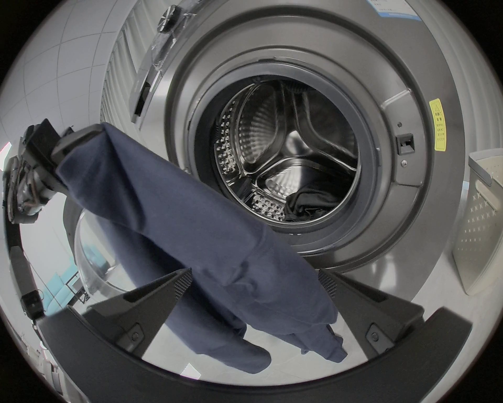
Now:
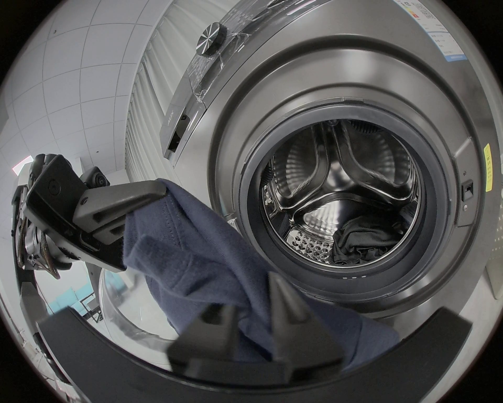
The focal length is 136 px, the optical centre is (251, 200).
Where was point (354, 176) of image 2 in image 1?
[312, 144]
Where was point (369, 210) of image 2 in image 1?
[326, 178]
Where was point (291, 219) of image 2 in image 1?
[255, 185]
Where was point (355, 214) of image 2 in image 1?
[313, 181]
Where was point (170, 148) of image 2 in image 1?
[136, 113]
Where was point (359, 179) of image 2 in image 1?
[317, 147]
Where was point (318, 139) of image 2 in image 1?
[279, 106]
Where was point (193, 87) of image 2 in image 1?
[153, 58]
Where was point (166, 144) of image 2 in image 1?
[133, 109]
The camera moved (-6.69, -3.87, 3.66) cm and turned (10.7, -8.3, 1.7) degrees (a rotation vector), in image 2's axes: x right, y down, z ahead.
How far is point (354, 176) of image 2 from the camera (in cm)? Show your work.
Same point in image 1: (312, 144)
Lens distortion: too large to triangulate
Estimated depth: about 34.0 cm
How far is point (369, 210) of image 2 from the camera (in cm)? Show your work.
Same point in image 1: (326, 178)
Lens distortion: too large to triangulate
Estimated depth: about 34.6 cm
